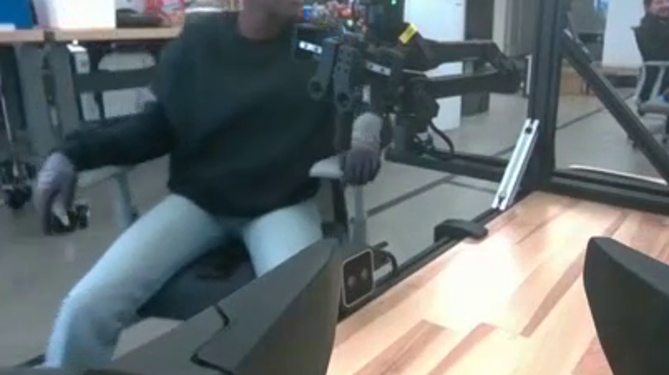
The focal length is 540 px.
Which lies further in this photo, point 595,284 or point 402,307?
point 402,307

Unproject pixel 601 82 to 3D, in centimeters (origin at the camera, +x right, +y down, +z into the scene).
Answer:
(35.4, -14.0, 66.8)

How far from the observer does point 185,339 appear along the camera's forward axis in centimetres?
6.9

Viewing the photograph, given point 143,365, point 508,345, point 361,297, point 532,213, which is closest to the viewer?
point 143,365

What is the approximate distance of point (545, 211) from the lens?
70.6 centimetres

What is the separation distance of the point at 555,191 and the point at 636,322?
0.740 m

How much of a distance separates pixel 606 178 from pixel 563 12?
25.5 centimetres

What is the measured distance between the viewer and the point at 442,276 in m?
0.548

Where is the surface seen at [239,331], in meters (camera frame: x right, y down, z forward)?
(-0.011, 0.018, 0.070)

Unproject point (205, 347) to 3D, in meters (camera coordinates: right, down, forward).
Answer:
(-0.015, 0.019, 0.066)

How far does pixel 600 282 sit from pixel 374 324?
0.391 meters

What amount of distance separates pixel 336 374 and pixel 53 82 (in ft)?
7.923

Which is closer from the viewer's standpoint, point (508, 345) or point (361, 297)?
point (508, 345)

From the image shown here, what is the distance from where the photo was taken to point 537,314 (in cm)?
46.9

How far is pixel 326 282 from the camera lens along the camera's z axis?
0.305 ft

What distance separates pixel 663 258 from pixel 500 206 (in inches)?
8.52

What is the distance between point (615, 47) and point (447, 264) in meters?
3.837

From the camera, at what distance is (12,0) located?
2195 millimetres

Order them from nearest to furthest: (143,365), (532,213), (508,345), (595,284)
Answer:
(143,365) < (595,284) < (508,345) < (532,213)

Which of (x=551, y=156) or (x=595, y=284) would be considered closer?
(x=595, y=284)

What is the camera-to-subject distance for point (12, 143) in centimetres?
249.5

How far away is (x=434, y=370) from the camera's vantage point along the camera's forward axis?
15.89 inches

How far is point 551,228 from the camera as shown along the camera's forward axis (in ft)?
2.129
